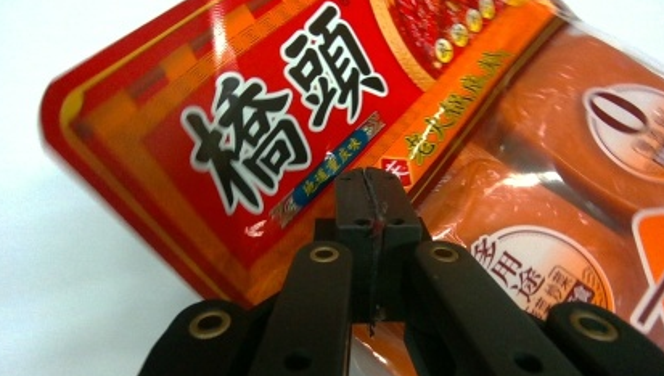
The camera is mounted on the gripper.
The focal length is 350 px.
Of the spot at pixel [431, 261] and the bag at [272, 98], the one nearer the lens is the spot at pixel [431, 261].
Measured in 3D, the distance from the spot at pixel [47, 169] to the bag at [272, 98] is 8.3 cm.
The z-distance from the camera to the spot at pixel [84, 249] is 11.1 cm.
